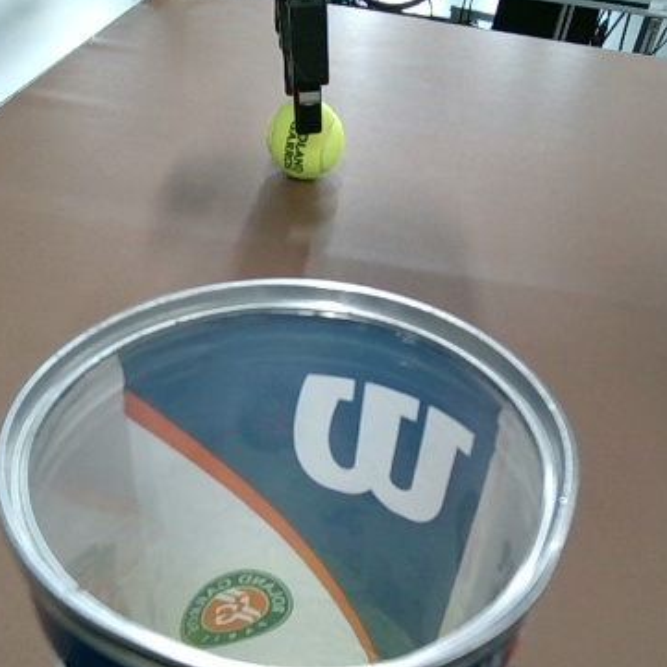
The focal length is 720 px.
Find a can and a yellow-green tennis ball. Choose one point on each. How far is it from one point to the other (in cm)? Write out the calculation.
Can: at (287, 497), depth ~ 15.8 cm
Yellow-green tennis ball: at (307, 156), depth ~ 61.8 cm
Difference across the image ~ 23.8 cm
Depth difference = 61.8 - 15.8 = 46.0 cm
Distance = sqrt(difference across the image**2 + depth difference**2) = sqrt(23.8**2 + 46.0**2) = 51.8 cm
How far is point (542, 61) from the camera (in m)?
1.023
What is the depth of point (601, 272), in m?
0.569
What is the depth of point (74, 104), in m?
0.724
